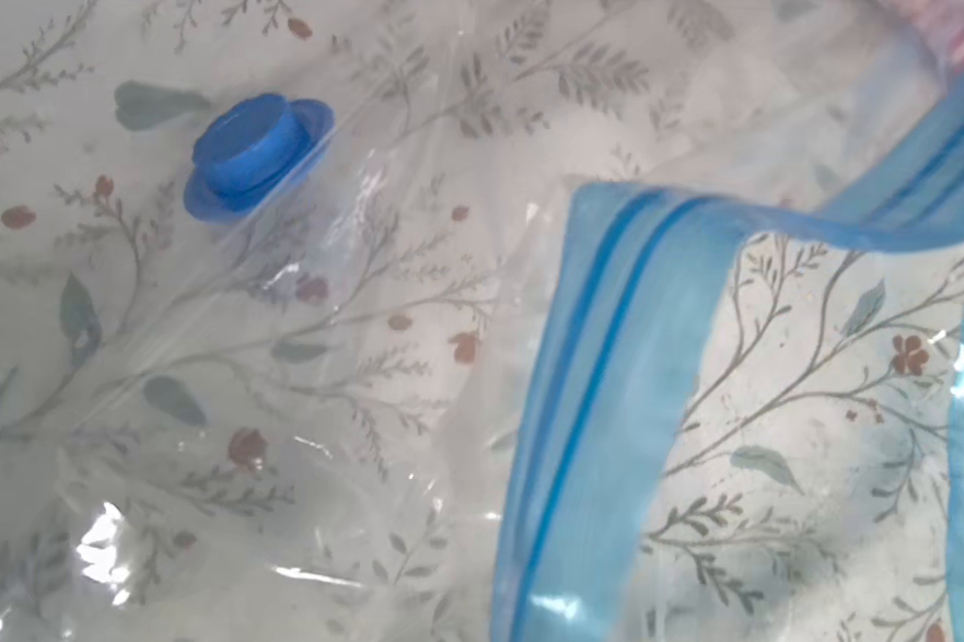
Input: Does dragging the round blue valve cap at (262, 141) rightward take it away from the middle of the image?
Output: no
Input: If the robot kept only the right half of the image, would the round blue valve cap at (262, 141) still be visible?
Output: no
